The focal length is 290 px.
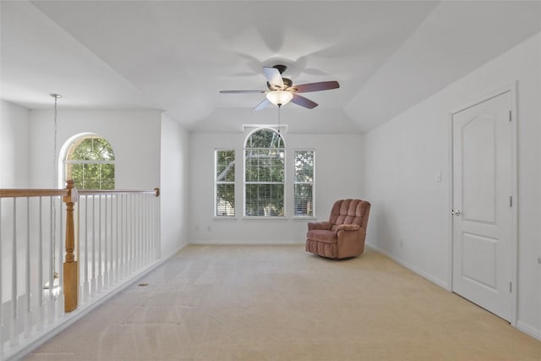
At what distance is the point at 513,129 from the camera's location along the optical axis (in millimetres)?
2520

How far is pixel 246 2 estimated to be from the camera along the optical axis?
99.3 inches

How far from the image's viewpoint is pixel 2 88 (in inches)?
147

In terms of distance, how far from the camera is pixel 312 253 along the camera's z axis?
5.19 metres

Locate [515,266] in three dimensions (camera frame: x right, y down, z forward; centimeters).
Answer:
(209, 74, 249)

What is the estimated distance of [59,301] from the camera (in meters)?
2.49

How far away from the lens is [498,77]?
107 inches

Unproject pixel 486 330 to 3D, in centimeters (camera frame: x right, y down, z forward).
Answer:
(180, 125, 243)

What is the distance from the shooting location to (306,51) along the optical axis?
3.32 metres

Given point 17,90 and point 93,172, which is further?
point 93,172

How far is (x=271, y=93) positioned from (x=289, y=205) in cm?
327

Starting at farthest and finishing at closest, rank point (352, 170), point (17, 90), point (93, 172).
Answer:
point (352, 170) > point (93, 172) > point (17, 90)

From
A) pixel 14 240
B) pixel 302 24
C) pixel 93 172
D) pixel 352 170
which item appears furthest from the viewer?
pixel 352 170

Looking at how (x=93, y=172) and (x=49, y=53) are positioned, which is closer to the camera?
(x=49, y=53)

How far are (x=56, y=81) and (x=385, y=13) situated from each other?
374 cm

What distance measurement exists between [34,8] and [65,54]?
67 cm

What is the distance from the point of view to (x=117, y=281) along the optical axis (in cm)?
343

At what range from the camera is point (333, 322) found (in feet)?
8.39

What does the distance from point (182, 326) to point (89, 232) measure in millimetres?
3150

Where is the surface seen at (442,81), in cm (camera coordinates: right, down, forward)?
(202, -116, 342)

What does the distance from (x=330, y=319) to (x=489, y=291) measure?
5.18 feet

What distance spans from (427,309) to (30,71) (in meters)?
4.86

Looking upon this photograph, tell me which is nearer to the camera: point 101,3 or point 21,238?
point 101,3
